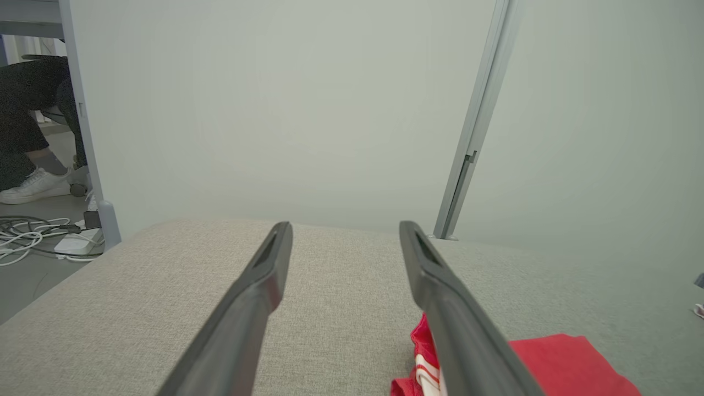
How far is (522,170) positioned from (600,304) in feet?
1.595

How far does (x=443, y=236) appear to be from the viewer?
2.750 feet

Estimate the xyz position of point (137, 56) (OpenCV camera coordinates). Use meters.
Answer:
(-0.511, -0.367, 0.614)

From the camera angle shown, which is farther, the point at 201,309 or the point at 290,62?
the point at 290,62

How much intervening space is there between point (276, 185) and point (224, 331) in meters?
0.718

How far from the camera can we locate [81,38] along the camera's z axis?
1.947 ft

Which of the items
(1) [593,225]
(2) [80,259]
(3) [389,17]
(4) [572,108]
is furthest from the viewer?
(2) [80,259]

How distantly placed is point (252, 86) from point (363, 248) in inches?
19.59

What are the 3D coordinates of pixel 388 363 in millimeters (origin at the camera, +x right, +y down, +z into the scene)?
(32, 138, 240)

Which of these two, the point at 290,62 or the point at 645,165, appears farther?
the point at 645,165

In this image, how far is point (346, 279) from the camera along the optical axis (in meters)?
0.345

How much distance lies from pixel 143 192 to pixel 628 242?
151.2 cm

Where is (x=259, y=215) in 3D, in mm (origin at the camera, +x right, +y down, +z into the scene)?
(-269, 14, 777)

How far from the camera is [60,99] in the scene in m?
1.010

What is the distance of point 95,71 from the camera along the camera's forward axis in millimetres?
623

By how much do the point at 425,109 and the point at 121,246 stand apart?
2.233 feet

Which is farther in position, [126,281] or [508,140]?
[508,140]

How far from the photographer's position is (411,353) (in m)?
0.252

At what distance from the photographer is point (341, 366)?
233mm

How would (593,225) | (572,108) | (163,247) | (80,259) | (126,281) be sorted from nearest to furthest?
(126,281) < (163,247) < (572,108) < (593,225) < (80,259)

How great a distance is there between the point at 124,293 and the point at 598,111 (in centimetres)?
105.6

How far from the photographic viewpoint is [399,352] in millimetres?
252

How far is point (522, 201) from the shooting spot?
79.4 centimetres
